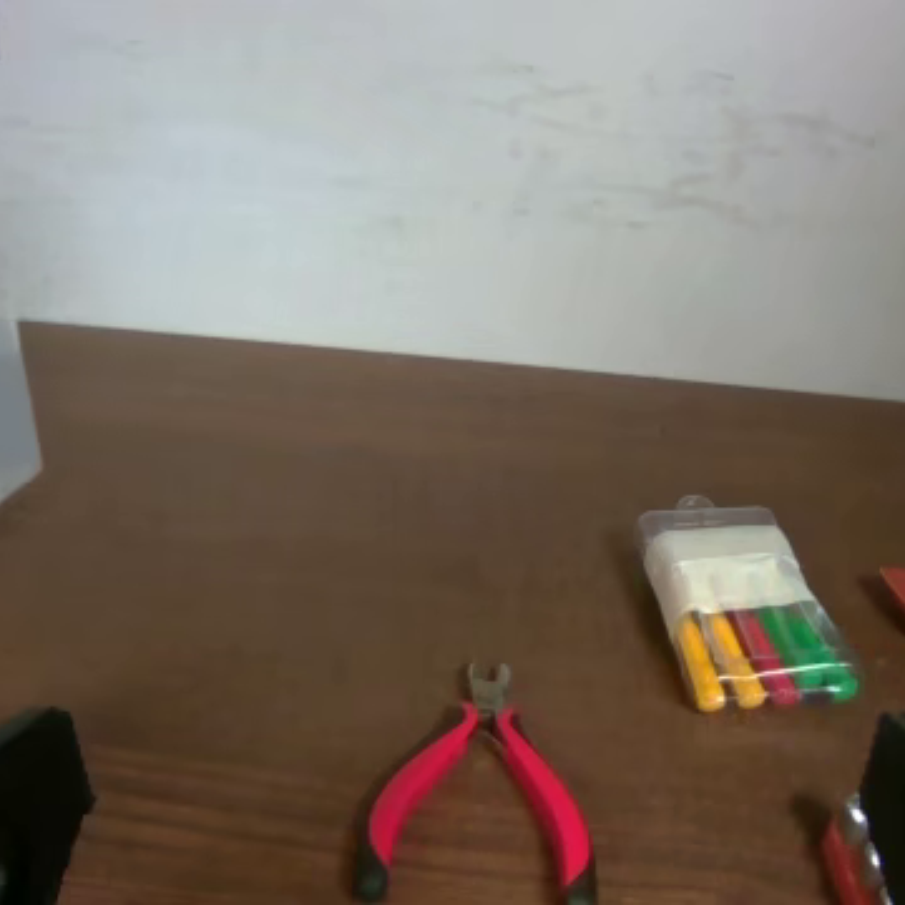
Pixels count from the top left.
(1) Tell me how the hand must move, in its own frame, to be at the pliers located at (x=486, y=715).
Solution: Right by 7 millimetres, down by 149 millimetres, forward by 169 millimetres
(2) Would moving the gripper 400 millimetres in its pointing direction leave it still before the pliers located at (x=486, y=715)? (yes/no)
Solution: No
